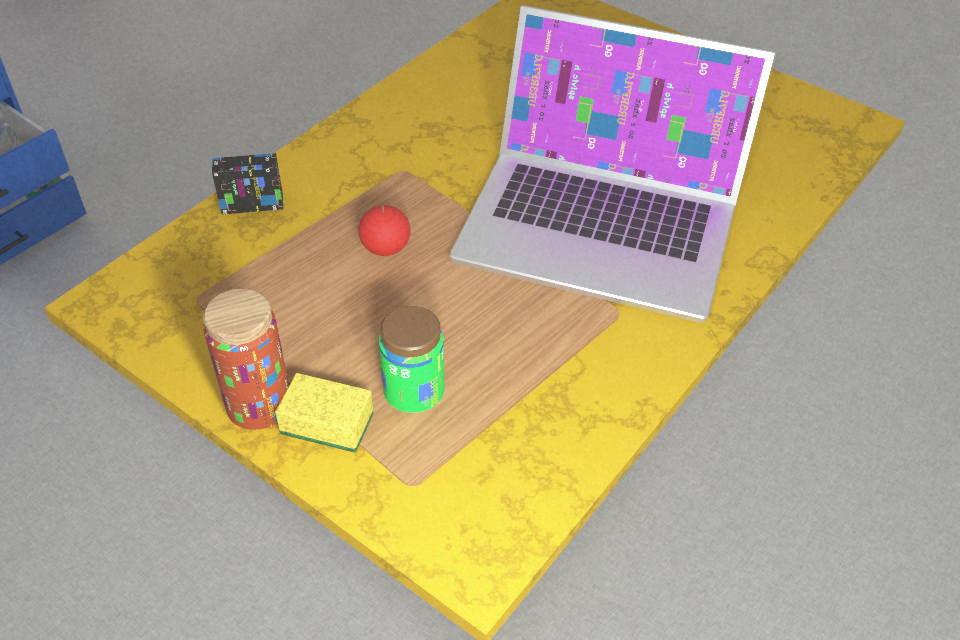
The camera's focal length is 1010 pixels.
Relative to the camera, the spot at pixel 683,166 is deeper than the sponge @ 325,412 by 1 ft.
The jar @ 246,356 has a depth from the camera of 3 ft.
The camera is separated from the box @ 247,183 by 4 ft.
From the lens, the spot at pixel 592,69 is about 4 ft away.
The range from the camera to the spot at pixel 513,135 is 4 ft.
